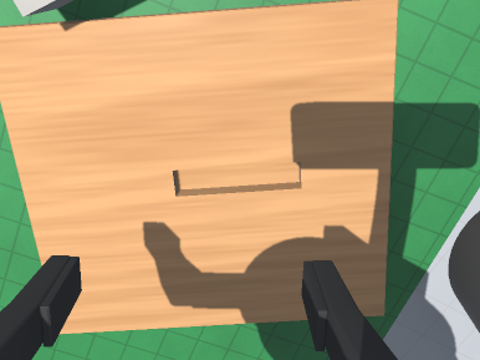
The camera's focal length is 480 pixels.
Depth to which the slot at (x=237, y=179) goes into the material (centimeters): 0.7 cm
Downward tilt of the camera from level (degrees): 65°
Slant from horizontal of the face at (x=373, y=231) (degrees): 0°
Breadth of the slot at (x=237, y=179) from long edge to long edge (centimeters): 1.3 cm
